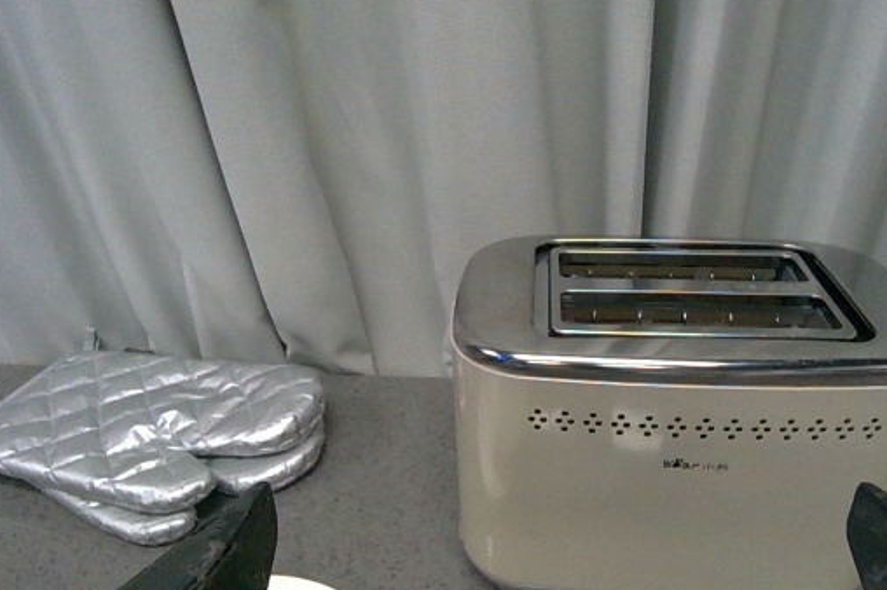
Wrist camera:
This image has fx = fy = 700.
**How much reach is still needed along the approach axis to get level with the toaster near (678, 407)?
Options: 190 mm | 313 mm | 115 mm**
190 mm

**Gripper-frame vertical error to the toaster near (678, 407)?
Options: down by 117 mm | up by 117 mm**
down by 117 mm

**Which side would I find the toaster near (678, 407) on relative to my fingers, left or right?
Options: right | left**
right

